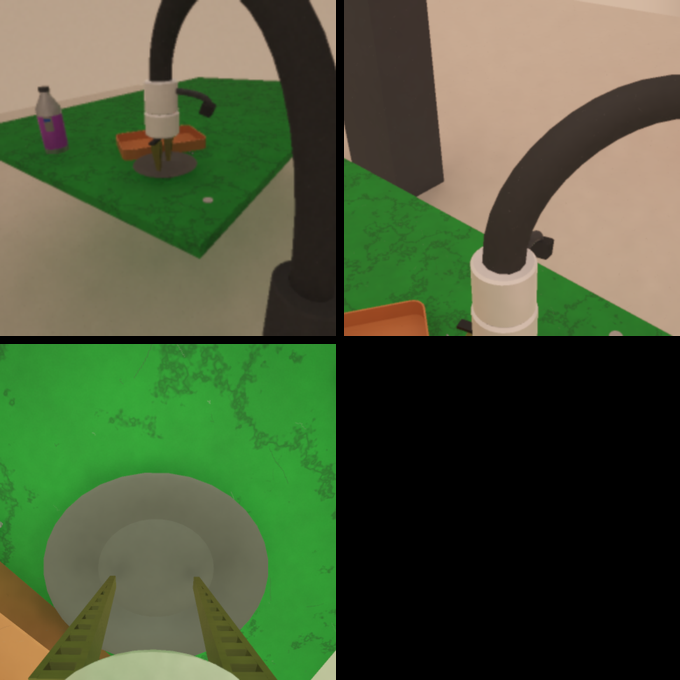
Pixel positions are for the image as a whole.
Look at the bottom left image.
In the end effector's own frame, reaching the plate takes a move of 0.1 cm to the right, 1.5 cm up and 0.6 cm forward.
